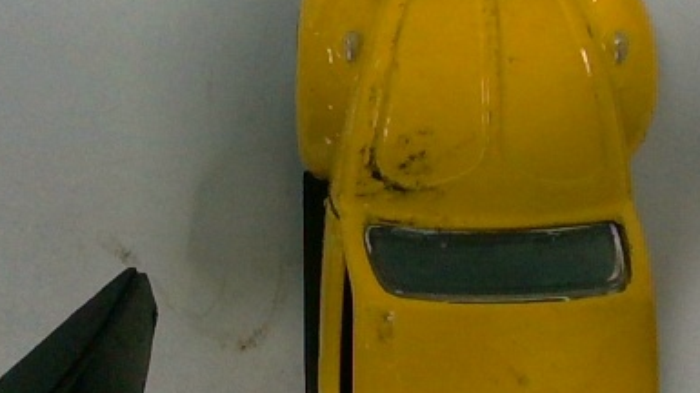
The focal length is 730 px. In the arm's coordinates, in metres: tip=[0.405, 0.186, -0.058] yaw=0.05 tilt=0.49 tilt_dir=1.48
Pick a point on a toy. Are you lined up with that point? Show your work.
Toy: at (484, 215)
Where the gripper would land: (412, 274)
Offset right in the picture ≈ 0.006 m
Offset up in the picture ≈ 0.011 m
Picture right, in the arm's axes = (cos(yaw), sin(yaw)) = (cos(0.05), sin(0.05)) = (0.999, 0.050)
Picture up, in the arm's axes = (-sin(yaw), cos(yaw)) = (-0.050, 0.999)
Move = offset right * picture right + offset up * picture up = 0.006 * (0.999, 0.050) + 0.011 * (-0.050, 0.999) = (0.005, 0.011) m
Goal = tip + move = (0.405, 0.186) + (0.005, 0.011) = (0.410, 0.197) m
Length of the move = sqrt(0.005^2 + 0.011^2) = 0.012 m
Lined up (within 0.02 m)? 0.012 < 0.02, so yes
